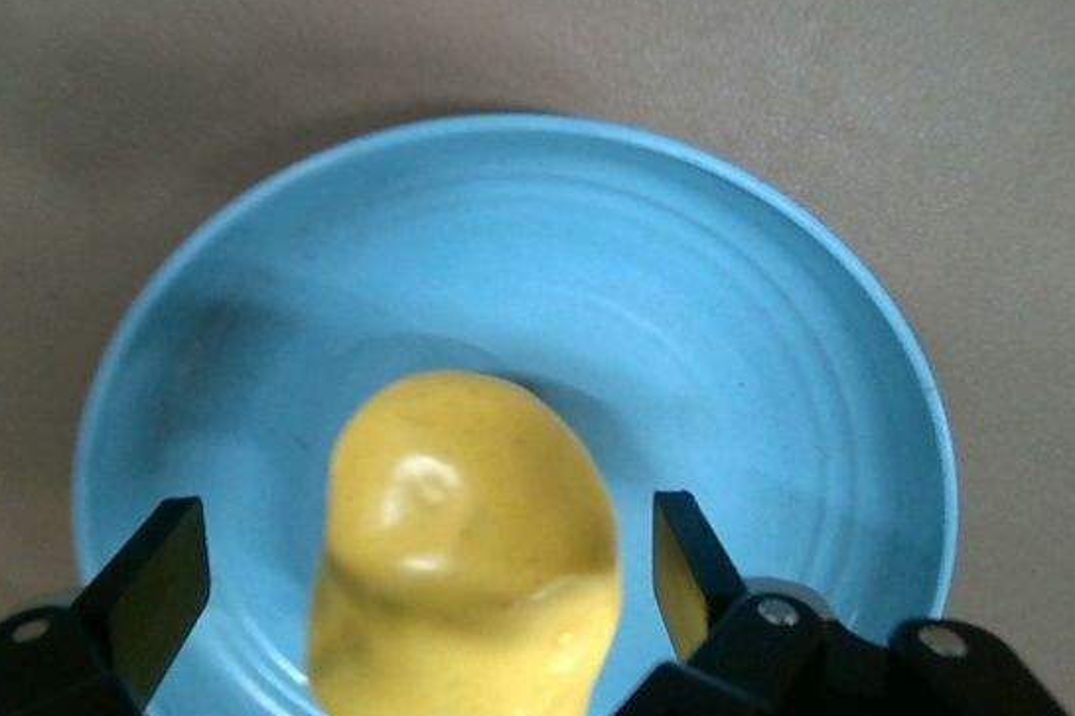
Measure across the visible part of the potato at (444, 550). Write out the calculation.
True span ≈ 5.7 cm
Opposite edges: (324, 550), (618, 550)
Span in the image = 618 - 324 = 294 px
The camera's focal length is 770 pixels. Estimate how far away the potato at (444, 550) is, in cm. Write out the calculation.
Distance from the camera = focal length * true span / span in the image = 770 * 5.7 / 294 = 14.9 cm
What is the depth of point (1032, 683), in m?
0.094
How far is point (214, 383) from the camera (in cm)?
17.7
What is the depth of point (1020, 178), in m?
0.176
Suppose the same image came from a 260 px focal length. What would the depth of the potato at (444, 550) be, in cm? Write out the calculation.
Distance from the camera = focal length * true span / span in the image = 260 * 5.7 / 294 = 5.0 cm
